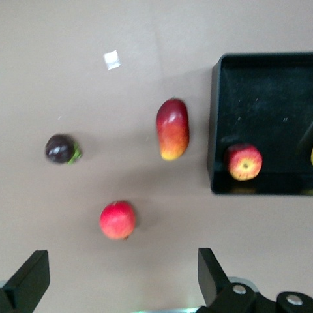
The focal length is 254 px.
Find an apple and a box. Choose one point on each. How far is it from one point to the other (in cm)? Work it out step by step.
Apple: pixel (245, 161), depth ≈ 47.0 cm
Box: pixel (257, 85), depth ≈ 48.9 cm
Gap in the image plane ≈ 15.3 cm
Depth gap = 48.9 - 47.0 = 1.9 cm
Straight-line distance = sqrt(gap in the image plane^2 + depth gap^2) = sqrt(15.3^2 + 1.9^2) = 15.4 cm
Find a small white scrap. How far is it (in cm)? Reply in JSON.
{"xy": [113, 60], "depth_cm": 49.1}
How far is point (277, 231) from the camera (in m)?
0.579
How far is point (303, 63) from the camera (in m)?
0.469
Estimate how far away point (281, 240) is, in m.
0.585
